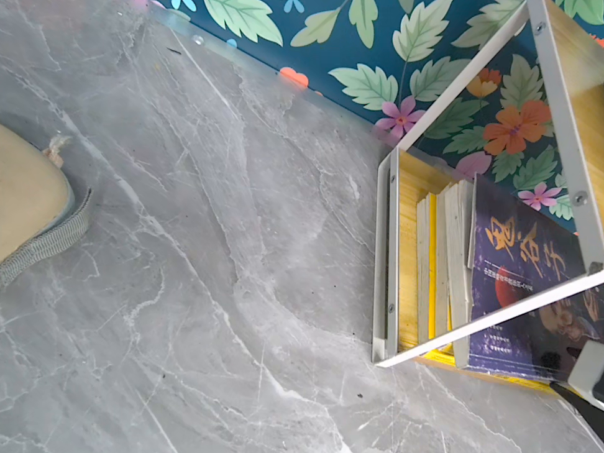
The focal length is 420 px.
Measured in 3D, the distance from the spot at pixel x=539, y=351 to the spot at pixel x=163, y=309 is 28.7 cm.
Looking through the camera, the spot at pixel x=163, y=309 is about 28.8 cm away.
Comparing the spot at pixel x=432, y=20 and the spot at pixel x=147, y=352, the more distant object is the spot at pixel x=432, y=20.
The spot at pixel x=485, y=251 appears at a camera distance of 31.2 cm.
